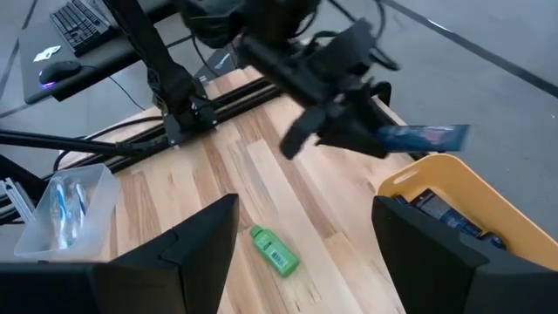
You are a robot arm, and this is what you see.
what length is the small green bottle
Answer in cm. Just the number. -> 10.3
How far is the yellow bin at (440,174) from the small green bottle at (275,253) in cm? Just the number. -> 29.7
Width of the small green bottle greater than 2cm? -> yes
